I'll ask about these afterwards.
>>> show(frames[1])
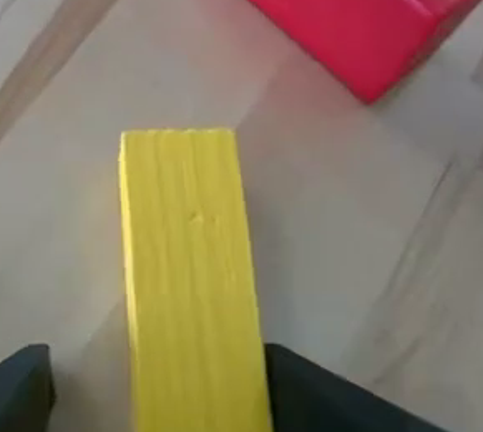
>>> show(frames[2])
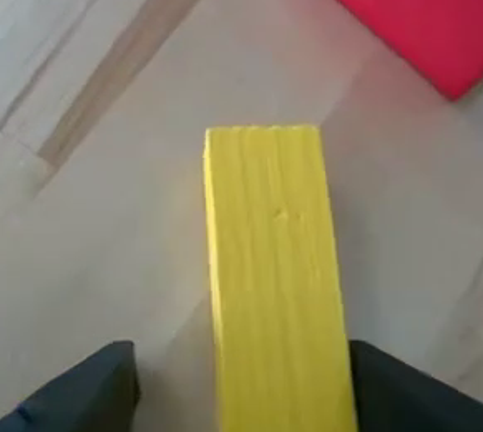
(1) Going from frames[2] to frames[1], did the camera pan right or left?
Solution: right
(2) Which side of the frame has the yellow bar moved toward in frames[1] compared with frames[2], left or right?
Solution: left
